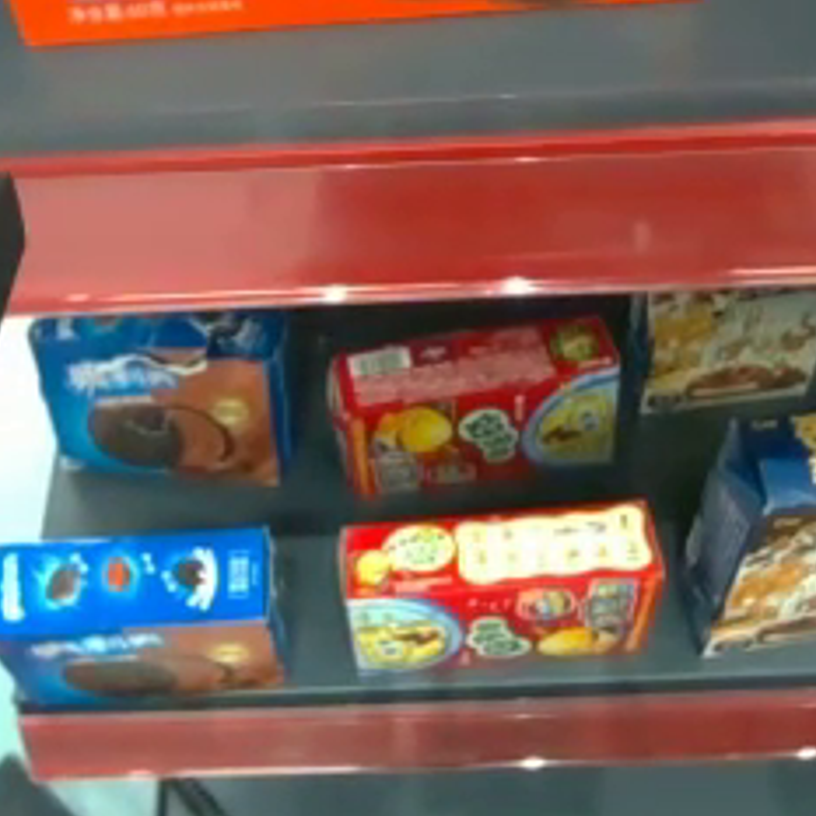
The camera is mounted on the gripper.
Input: Give me the range from the camera to the red waffle box at x=481, y=404. No need to be exact.
Output: 58 cm
Input: Length of the red waffle box at x=481, y=404 (longest side)? No need to be exact.
Output: 14 cm
